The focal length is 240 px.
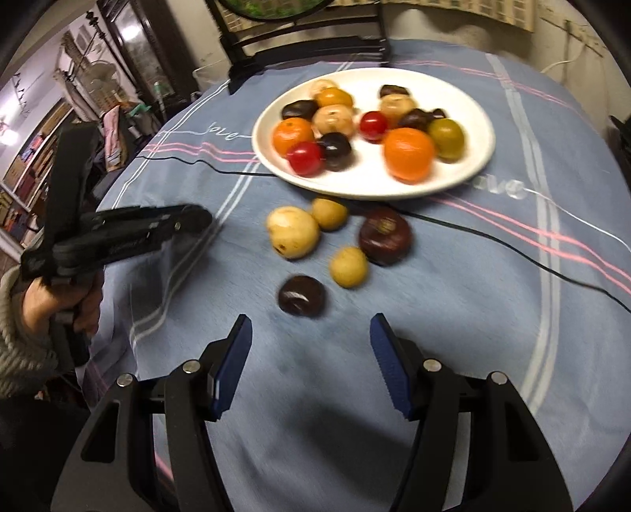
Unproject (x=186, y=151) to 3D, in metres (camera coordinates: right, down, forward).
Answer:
(-0.206, -0.174, 0.330)

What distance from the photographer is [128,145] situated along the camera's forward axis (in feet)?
4.566

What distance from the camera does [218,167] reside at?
284 millimetres

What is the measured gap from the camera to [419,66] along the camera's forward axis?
29.5cm

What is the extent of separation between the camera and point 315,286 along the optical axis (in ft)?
0.522

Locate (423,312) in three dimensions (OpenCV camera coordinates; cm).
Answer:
(7.2, 3.6, 14.3)

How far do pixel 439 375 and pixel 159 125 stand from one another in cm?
216.5

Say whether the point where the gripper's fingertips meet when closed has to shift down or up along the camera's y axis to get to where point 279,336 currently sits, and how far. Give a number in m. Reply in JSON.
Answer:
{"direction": "down", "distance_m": 0.019}

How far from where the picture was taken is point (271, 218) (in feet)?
0.581

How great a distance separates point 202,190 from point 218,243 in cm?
9.2

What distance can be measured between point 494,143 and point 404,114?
0.359ft

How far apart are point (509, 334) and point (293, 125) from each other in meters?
0.252

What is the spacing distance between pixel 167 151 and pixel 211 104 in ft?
0.527

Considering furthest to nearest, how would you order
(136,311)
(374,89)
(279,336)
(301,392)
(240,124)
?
(240,124) > (374,89) > (136,311) > (279,336) > (301,392)

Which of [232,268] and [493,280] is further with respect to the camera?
[232,268]

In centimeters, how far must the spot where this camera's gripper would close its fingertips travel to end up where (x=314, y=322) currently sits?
3.3

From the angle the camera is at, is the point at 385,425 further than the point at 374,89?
No

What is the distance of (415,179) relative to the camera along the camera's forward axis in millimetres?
180

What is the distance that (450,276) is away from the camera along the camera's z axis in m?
0.147

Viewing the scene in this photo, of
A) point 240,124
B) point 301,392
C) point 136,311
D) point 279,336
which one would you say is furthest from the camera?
point 240,124

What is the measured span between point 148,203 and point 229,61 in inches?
15.57

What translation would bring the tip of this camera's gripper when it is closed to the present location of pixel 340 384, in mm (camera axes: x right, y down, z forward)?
(16, 43, 6)

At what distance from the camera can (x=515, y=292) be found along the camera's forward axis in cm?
12.3

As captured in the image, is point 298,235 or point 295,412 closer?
point 295,412

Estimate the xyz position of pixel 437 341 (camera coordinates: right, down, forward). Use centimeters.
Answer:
(7.8, 5.3, 13.1)

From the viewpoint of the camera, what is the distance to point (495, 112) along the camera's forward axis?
19.9 centimetres

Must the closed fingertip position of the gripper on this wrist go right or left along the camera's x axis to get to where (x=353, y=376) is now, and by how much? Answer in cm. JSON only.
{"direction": "right", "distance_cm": 2.4}
